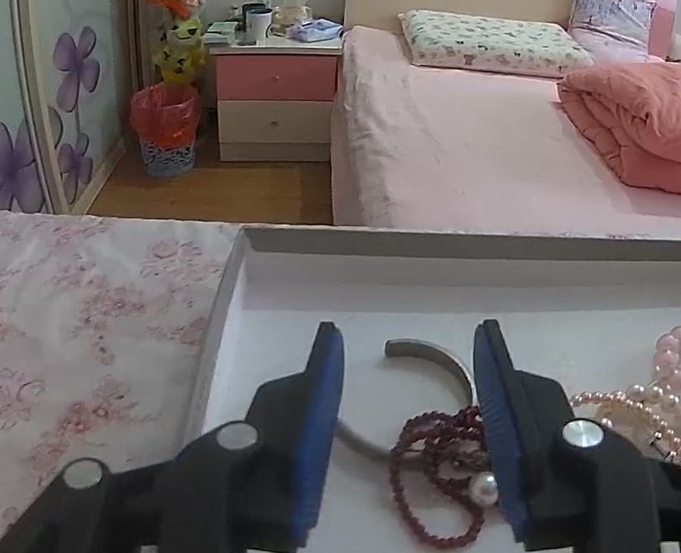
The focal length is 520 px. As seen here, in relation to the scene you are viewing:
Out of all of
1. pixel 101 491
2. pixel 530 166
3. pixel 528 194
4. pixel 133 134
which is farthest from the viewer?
pixel 133 134

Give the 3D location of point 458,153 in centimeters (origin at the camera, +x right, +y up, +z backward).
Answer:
(25.9, 27.0, -110.9)

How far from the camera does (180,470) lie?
0.244 feet

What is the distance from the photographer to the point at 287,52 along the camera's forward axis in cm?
166.1

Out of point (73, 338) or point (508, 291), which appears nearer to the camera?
point (73, 338)

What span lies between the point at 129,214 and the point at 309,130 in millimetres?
711

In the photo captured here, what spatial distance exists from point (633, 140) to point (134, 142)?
181.5cm

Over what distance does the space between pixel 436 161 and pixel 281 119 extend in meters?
0.908

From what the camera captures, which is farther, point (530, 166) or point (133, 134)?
point (133, 134)

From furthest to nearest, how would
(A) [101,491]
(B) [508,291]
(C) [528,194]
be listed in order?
1. (C) [528,194]
2. (B) [508,291]
3. (A) [101,491]

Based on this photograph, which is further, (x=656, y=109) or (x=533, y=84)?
(x=533, y=84)

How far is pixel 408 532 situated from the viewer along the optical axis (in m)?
0.176

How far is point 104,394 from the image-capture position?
21.9 centimetres

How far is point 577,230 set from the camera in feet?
2.959

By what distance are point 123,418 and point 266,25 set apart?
5.831ft

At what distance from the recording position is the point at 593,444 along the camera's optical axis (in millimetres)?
73

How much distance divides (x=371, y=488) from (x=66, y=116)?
1619mm

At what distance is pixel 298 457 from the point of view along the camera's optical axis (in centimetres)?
8.0

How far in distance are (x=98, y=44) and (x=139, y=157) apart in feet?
1.605

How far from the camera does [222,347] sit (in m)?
0.222

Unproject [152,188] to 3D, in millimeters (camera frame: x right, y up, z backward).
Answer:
(-675, 293, -1752)

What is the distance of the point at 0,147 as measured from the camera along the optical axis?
3.626 ft

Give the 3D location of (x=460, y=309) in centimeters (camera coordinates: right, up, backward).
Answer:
(6.2, -1.8, -26.9)
